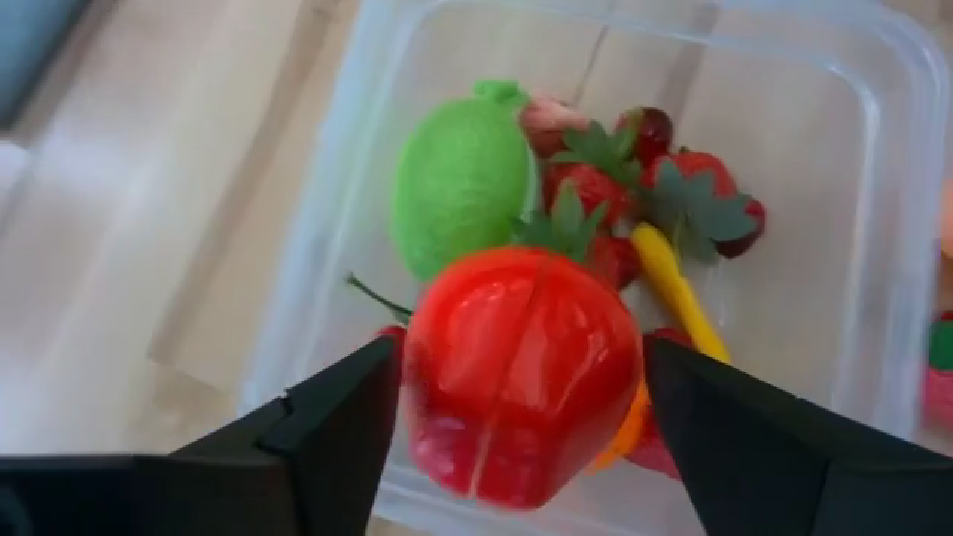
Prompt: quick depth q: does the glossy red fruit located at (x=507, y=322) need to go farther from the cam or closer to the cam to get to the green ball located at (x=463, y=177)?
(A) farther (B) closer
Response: (A) farther

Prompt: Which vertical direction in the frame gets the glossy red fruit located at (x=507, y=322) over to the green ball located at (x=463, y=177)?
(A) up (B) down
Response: (A) up

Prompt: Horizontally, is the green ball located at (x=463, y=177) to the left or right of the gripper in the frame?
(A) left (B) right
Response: (A) left

